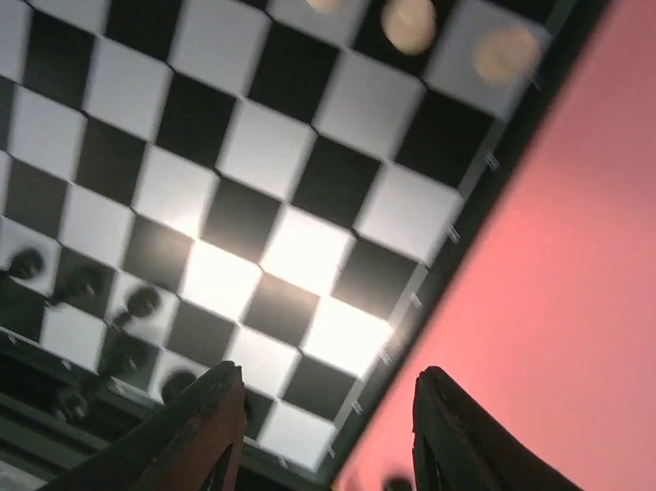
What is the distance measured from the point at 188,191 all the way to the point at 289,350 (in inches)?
3.40

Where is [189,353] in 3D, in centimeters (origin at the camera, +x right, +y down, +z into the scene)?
(-6.9, 5.4, 20.2)

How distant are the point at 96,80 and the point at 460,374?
0.688ft

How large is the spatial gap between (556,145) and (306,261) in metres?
0.112

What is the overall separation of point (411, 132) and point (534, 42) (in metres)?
0.051

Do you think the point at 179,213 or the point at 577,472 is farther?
the point at 577,472

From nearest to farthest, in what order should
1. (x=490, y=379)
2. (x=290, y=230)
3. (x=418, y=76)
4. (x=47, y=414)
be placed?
(x=418, y=76)
(x=290, y=230)
(x=490, y=379)
(x=47, y=414)

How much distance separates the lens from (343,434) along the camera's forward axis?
8.05 inches

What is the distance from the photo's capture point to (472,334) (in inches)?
7.51

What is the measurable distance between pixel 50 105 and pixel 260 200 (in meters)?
0.100

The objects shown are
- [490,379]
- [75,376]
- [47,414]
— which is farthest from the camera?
[47,414]

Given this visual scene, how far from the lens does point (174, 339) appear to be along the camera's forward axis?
0.658 ft

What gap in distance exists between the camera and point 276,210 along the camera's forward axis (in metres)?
0.173

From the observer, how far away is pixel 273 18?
0.493 feet

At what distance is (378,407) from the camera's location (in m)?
0.197

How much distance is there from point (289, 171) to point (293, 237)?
0.092 ft

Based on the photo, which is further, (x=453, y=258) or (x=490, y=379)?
(x=490, y=379)

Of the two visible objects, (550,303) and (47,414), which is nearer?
(550,303)

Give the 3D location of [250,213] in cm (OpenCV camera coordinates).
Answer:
(-3.3, -1.4, 17.5)

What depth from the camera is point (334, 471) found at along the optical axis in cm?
21.3

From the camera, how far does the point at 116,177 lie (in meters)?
0.179

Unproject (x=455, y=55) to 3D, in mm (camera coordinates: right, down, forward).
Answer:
(46, -68, 146)

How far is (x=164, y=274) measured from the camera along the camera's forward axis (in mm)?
190
